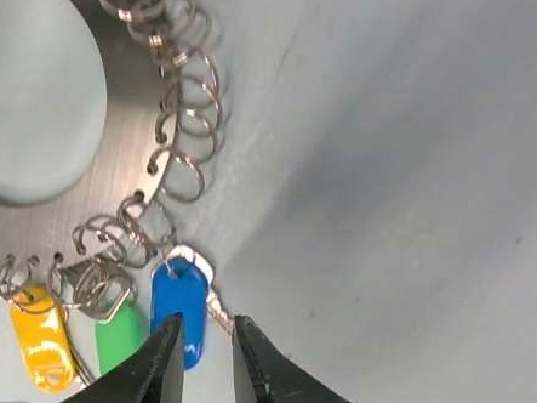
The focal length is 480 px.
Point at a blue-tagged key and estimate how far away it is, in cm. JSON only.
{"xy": [180, 285], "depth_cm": 18.8}
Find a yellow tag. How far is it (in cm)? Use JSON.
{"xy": [43, 338], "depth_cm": 20.8}
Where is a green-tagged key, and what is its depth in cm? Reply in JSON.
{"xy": [118, 338], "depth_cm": 20.1}
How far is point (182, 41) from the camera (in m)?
0.16
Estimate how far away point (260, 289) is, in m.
0.18
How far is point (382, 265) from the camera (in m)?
0.17
